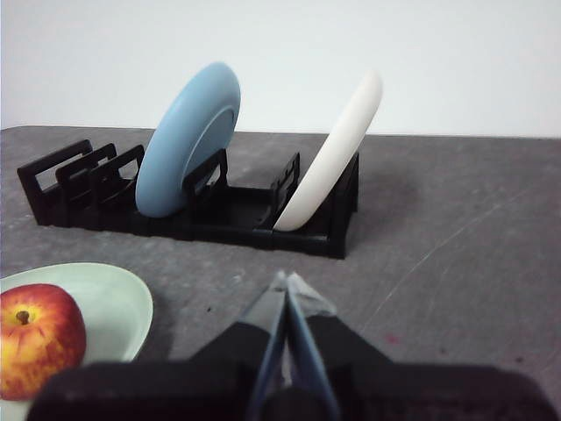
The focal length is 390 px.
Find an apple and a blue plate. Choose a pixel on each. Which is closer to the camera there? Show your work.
Apple: at (44, 329), depth: about 26.0 cm
Blue plate: at (197, 124), depth: about 38.7 cm
Compare the depths: 26.0 < 38.7
Answer: apple
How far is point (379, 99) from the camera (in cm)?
35.9
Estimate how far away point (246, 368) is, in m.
0.067
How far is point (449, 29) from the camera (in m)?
0.655
